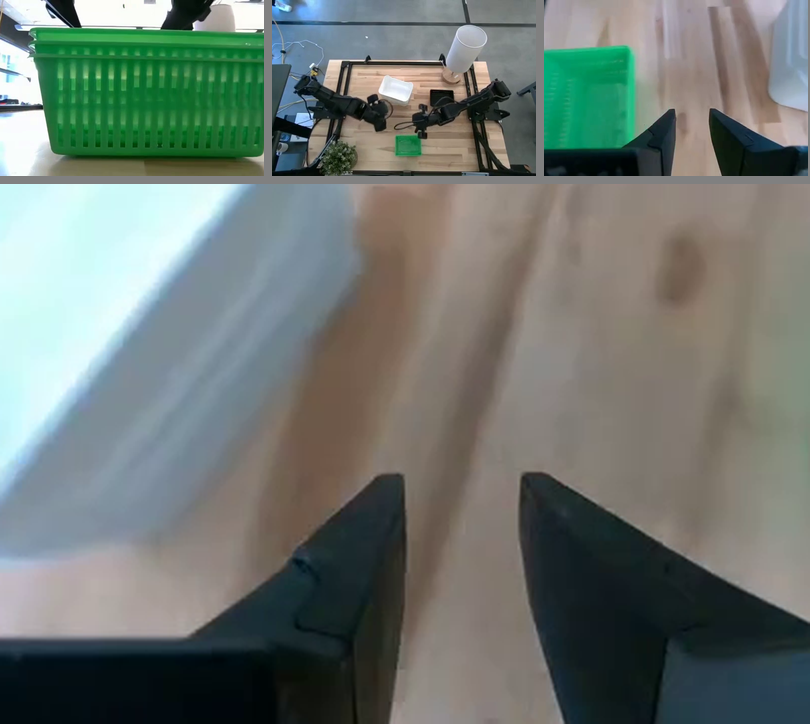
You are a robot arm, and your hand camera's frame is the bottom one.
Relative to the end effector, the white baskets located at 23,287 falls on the left.
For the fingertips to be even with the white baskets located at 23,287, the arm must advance 19 cm.
